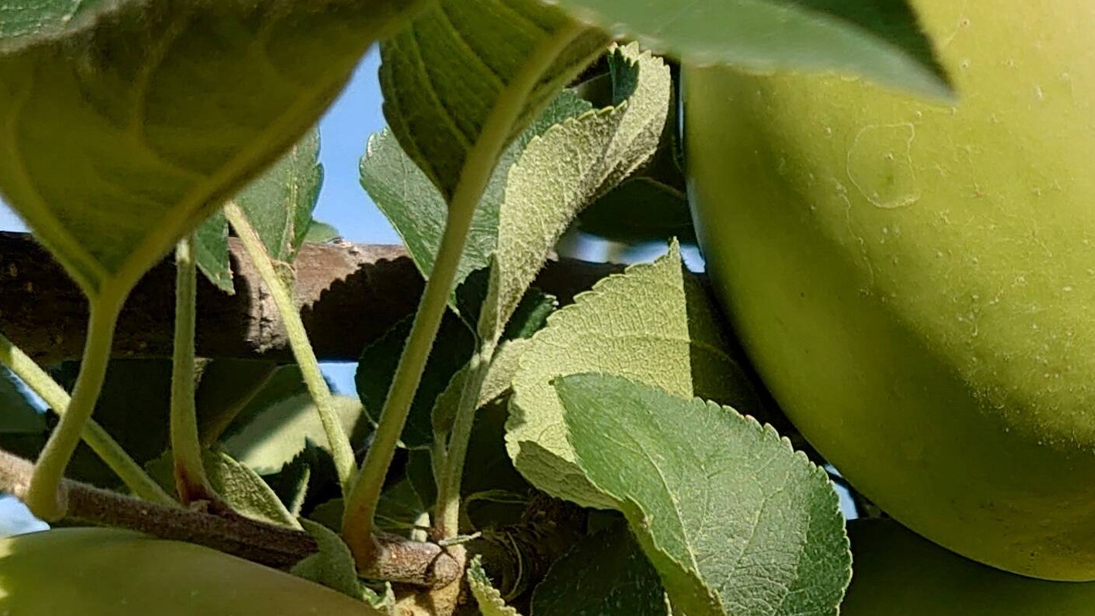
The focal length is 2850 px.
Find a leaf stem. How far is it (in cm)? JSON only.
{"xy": [445, 282], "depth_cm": 23.4}
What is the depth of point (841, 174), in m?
0.263
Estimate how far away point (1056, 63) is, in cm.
26.0
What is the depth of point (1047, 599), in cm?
31.0
